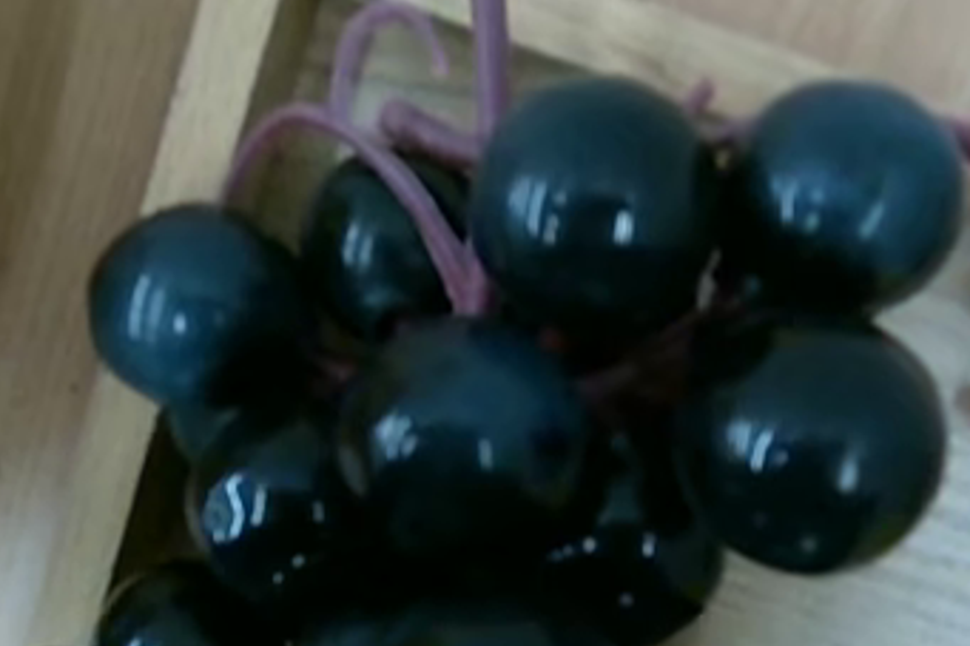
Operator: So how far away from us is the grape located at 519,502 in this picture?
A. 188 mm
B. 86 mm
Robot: B. 86 mm
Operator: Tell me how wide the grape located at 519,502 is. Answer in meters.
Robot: 0.018 m
